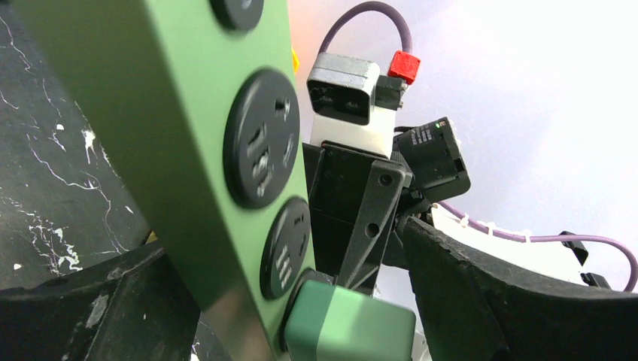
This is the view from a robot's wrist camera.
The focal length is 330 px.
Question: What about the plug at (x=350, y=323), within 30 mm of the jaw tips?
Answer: no

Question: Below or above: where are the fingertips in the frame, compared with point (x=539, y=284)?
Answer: above

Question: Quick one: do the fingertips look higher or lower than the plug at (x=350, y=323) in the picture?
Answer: higher

